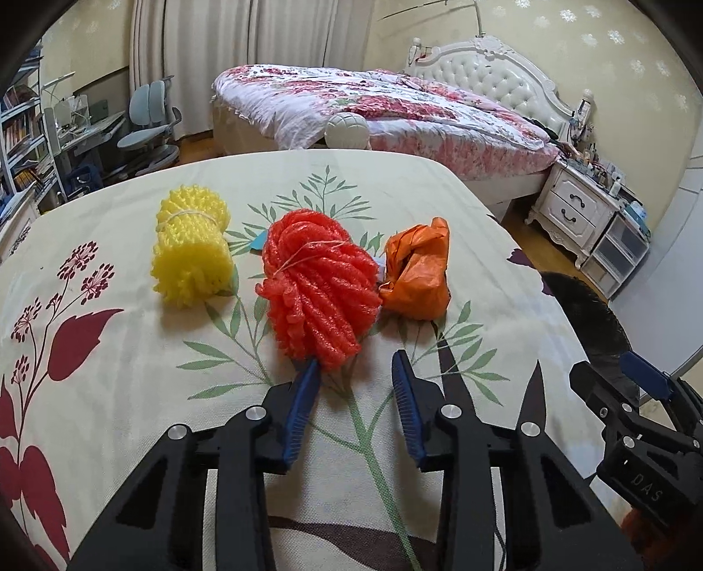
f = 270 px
Can you estimate how far the crumpled orange plastic bag at (418, 272) is from point (287, 510)? Reply in plain English.
Best guess: 13.1 cm.

Need the farther of point (274, 399) and the crumpled orange plastic bag at (418, 272) from the camera. Reply in plain English.
Farther: the crumpled orange plastic bag at (418, 272)

Need depth of point (439, 259) from the camera. Reply in plain English.
The camera is 14.6 cm from point (439, 259).

Tell me the distance from the viewpoint to point (241, 150). Reply in plain English.
Looks like 111.7 cm.

Range to point (287, 510)? Reply in plain English.
The camera is 8.3 cm from point (287, 510).

the depth at point (515, 211)? Reply in plain English.
The depth is 165.2 cm.

